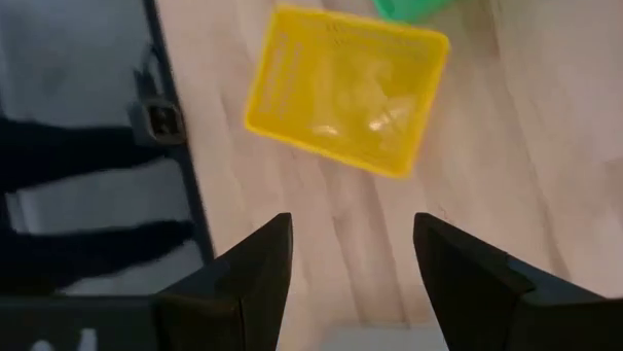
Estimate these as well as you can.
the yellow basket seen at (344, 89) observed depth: 32 centimeters
